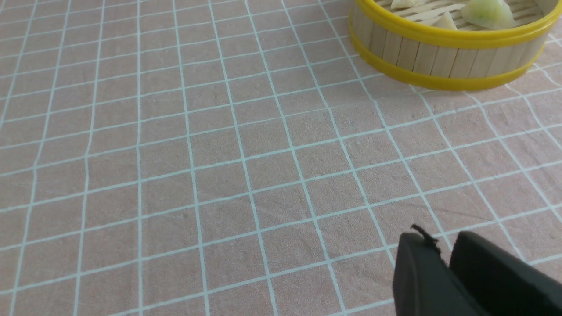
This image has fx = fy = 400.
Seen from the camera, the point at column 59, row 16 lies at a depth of 0.55 metres.
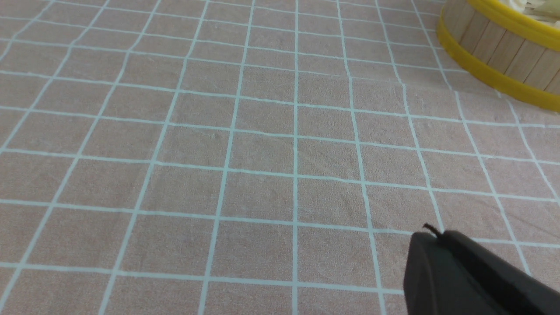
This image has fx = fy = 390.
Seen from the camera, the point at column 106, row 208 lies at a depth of 0.24 metres.
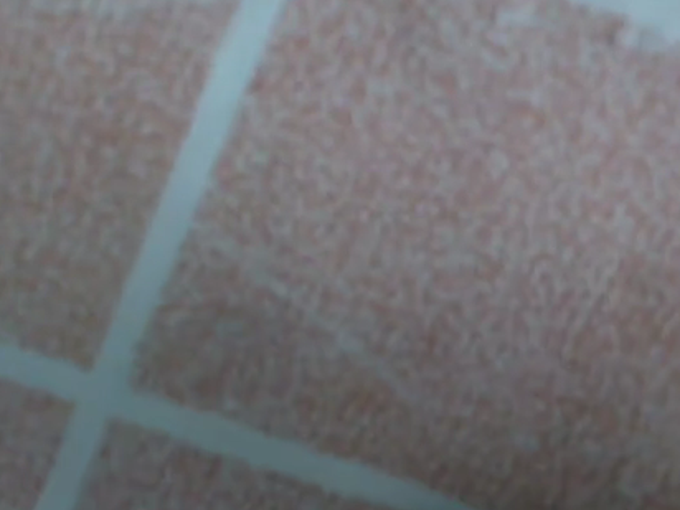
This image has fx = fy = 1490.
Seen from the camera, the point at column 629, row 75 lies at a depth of 0.11 metres.
